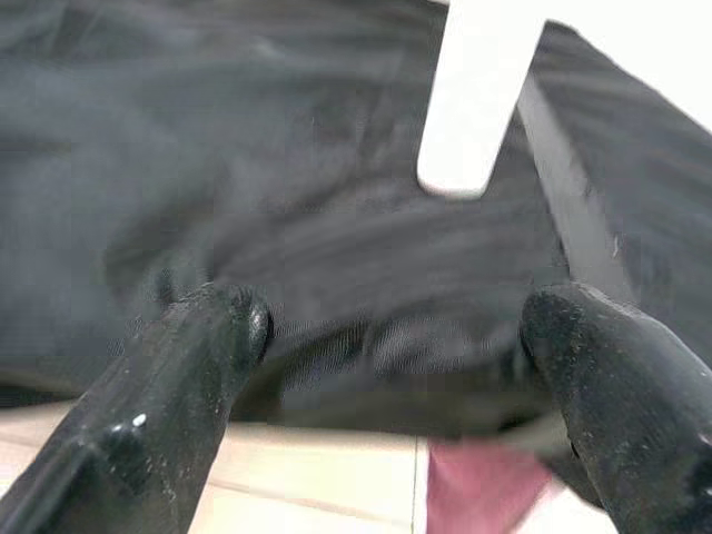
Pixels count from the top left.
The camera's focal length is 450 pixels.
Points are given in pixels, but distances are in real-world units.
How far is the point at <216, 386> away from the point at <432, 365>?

2 inches

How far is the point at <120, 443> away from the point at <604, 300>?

3 inches

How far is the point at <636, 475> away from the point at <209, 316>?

3 inches

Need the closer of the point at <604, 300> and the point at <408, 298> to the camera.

the point at <604, 300>

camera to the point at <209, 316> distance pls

3 inches

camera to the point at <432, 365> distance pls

4 inches

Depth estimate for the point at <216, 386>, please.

3 inches

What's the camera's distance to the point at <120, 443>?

2 inches

